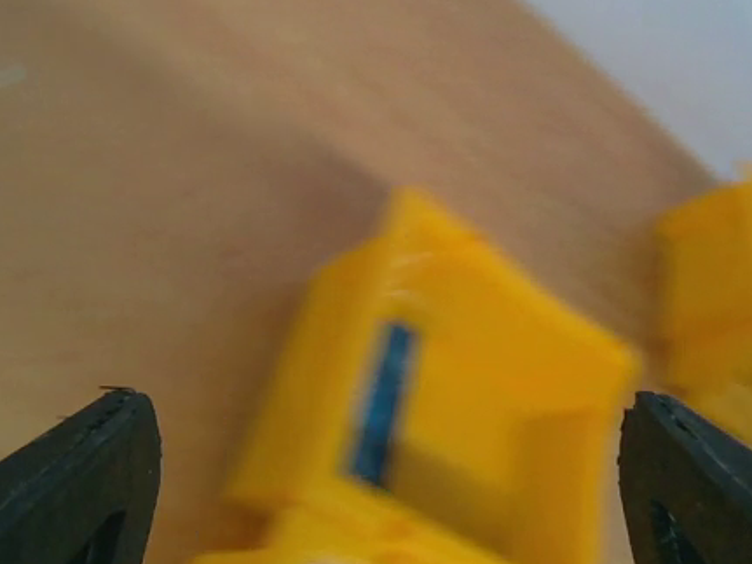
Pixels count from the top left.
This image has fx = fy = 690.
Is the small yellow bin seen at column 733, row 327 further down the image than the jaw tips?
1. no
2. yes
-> 1
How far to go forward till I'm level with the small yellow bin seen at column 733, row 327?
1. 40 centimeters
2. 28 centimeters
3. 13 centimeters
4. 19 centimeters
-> 2
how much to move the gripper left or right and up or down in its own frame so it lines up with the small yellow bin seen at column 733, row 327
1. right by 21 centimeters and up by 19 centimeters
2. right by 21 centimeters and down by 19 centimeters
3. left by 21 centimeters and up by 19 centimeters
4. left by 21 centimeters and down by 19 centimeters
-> 2
